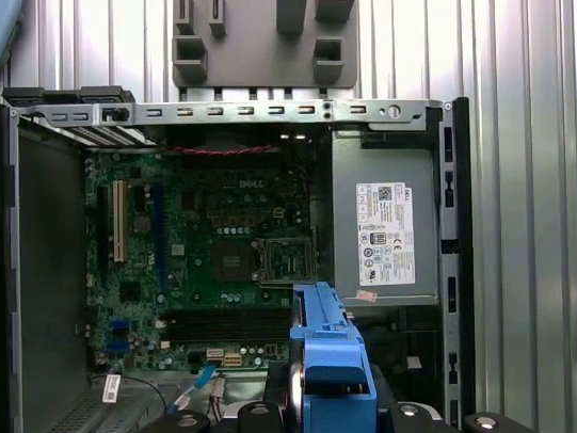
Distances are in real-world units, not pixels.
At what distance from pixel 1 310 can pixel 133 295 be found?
0.518ft

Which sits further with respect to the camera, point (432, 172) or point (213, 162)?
point (213, 162)

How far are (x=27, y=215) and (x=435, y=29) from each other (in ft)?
1.527

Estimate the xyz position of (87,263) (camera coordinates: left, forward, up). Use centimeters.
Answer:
(21.6, 45.4, -5.1)

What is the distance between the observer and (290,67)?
18.77 inches

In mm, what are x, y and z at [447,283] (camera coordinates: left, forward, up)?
(-118, 310, -50)

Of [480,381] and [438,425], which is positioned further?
[480,381]

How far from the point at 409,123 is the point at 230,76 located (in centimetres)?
24.3

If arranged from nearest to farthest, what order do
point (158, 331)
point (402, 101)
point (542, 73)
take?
point (402, 101) < point (158, 331) < point (542, 73)

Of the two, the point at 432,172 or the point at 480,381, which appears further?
the point at 480,381

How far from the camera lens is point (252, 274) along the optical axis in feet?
1.494

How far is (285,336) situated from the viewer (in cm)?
45.0

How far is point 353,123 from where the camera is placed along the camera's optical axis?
1.021 feet

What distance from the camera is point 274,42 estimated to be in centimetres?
47.7

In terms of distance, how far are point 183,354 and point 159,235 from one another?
131mm

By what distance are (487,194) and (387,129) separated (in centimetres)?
23.8

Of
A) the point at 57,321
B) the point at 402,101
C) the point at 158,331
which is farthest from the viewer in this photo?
the point at 158,331

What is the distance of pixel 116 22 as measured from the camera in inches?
18.96

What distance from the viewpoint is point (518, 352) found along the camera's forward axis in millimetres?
478

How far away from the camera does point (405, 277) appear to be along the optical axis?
0.319 meters

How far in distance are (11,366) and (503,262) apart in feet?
1.593

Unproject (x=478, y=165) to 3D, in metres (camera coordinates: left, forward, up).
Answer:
(-0.220, 0.483, 0.059)

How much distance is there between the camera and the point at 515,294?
1.572 feet
